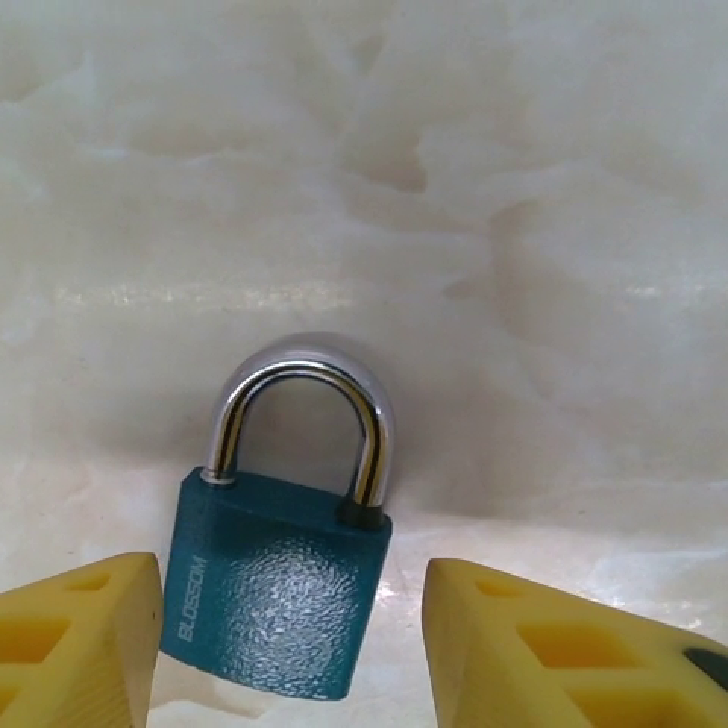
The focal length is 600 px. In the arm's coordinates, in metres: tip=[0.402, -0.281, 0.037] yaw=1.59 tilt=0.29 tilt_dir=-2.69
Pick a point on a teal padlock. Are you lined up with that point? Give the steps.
Teal padlock: pixel (273, 583)
Spot straight below the gripper: (297, 562)
Gap right in the image: about -0.004 m
Gap up in the image: about -0.004 m
Image right, in the arm's axes = (cos(yaw), sin(yaw)) = (cos(1.59), sin(1.59)) = (-0.019, 1.000)
Image up, in the arm's axes = (-sin(yaw), cos(yaw)) = (-1.000, -0.019)
Move = gap right * image right + gap up * image up = -0.004 * (-0.019, 1.000) + (-0.004) * (-1.000, -0.019) = (0.004, -0.004) m
New position = tip + move = (0.402, -0.281) + (0.004, -0.004) = (0.406, -0.285) m
Distance to move = sqrt(0.004^2 + (-0.004)^2) = 0.006 m
Lined up (within 0.02 m)? 0.006 < 0.02, so yes
